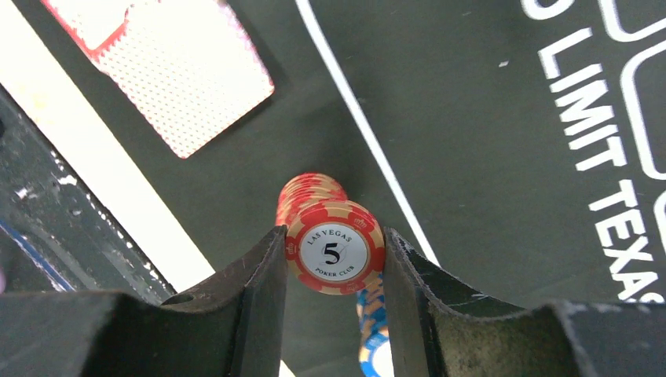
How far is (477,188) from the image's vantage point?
0.635ft

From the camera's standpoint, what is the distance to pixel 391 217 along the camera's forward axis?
0.203 metres

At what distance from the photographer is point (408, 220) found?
0.667 feet

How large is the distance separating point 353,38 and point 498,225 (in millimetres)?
133

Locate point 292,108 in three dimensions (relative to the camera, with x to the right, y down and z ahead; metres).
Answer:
(-0.025, -0.045, 0.184)

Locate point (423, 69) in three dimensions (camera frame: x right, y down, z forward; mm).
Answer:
(43, -63, 173)

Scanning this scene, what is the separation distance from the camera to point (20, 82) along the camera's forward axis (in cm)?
18.8

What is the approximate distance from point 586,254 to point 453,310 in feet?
0.625

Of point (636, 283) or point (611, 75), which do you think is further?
point (636, 283)

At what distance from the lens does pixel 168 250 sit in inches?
8.70

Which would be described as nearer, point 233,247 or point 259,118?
point 259,118

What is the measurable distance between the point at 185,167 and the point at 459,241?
0.553 feet

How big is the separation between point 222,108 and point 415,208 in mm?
118

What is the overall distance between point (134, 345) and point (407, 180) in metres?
0.167

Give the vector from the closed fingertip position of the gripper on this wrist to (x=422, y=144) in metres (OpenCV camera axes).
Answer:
(0.047, -0.053, 0.038)

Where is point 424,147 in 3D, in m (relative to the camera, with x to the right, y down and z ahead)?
(0.047, -0.025, 0.187)

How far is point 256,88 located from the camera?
16.4cm

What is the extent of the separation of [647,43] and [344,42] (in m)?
0.146

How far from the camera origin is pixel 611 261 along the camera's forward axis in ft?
0.671

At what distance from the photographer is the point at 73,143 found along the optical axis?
19.8cm

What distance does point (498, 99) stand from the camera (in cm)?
17.6

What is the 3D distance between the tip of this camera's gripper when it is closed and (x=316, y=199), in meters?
0.027

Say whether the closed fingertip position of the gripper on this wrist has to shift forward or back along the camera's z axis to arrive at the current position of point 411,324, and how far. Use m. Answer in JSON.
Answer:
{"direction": "back", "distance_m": 0.057}

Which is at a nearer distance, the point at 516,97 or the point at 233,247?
the point at 516,97

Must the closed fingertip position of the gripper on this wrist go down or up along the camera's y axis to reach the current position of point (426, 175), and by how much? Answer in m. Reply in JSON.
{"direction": "up", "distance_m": 0.036}
